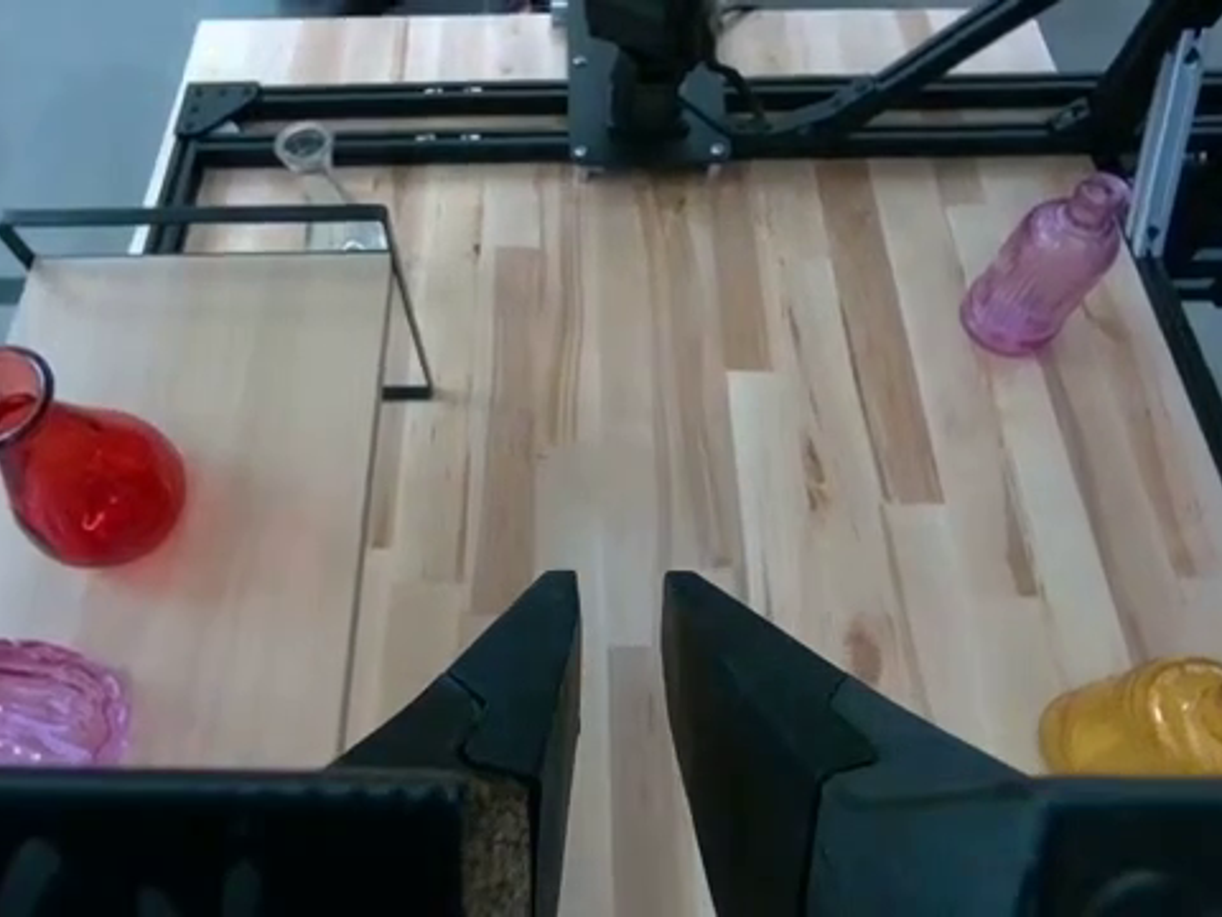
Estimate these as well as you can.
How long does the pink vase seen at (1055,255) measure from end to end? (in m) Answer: 0.133
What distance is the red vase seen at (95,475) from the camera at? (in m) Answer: 0.331
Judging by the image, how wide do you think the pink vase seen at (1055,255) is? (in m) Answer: 0.059
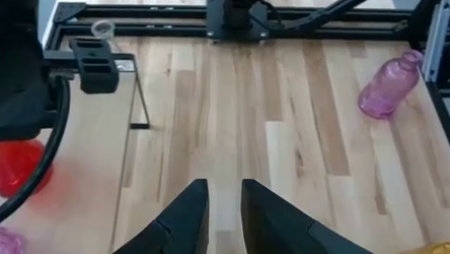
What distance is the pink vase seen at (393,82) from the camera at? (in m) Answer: 0.526
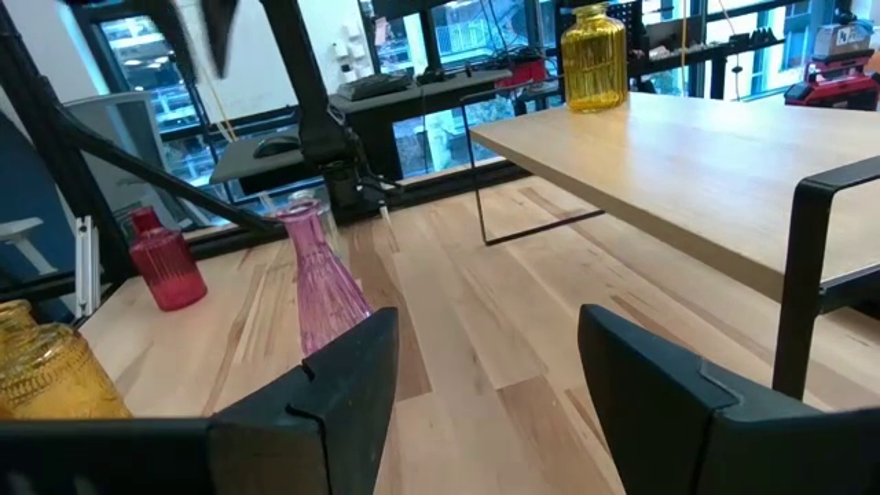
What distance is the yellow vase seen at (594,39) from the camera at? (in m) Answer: 0.419
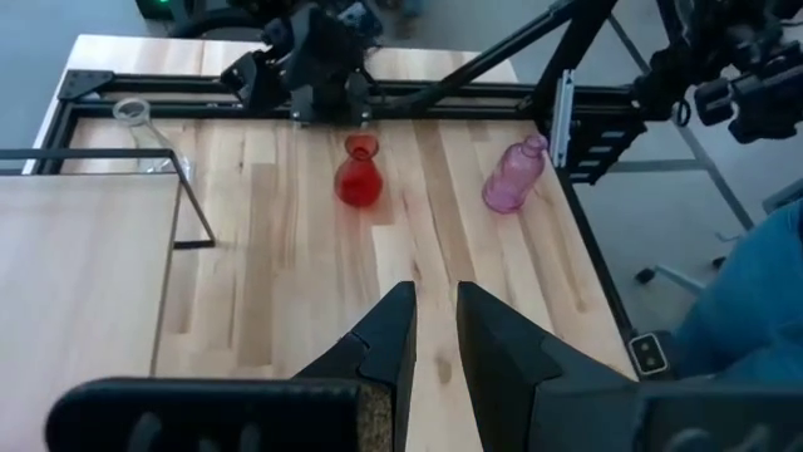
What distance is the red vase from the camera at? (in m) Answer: 0.544
